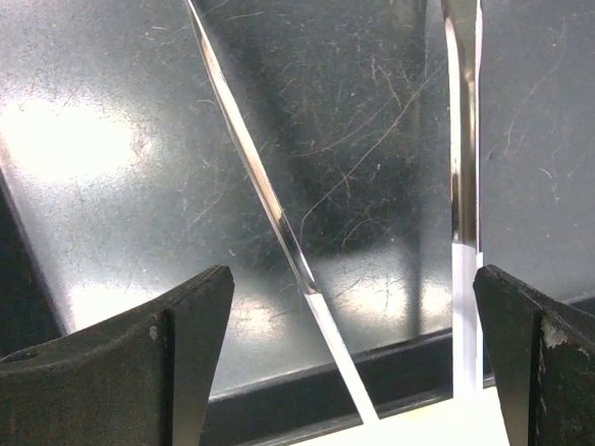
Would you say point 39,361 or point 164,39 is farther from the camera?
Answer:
point 164,39
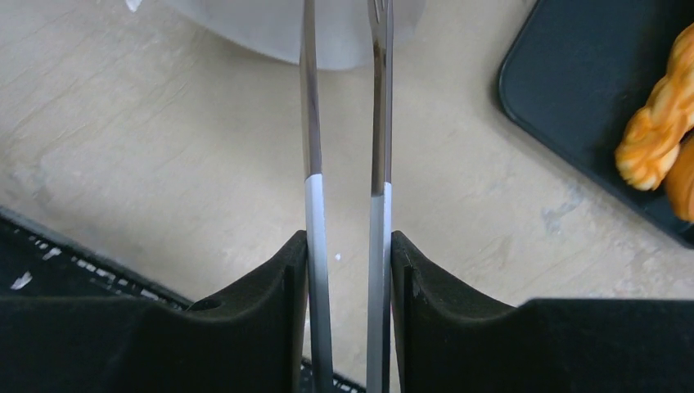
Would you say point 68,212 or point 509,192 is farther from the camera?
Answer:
point 509,192
